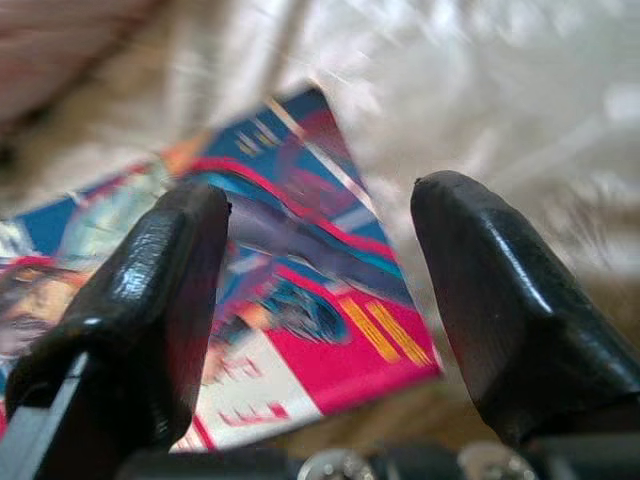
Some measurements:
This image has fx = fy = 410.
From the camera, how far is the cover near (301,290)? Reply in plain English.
Maybe 0.174 metres.
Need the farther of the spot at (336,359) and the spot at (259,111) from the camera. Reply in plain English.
The spot at (259,111) is the farther one.
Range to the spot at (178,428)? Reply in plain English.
Somewhere near 0.069 metres.
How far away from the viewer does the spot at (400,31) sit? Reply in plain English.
It's 0.238 metres away.
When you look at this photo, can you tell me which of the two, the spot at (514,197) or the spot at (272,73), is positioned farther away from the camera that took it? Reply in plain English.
The farther one is the spot at (272,73).
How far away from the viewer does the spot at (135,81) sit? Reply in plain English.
About 0.259 metres from the camera.
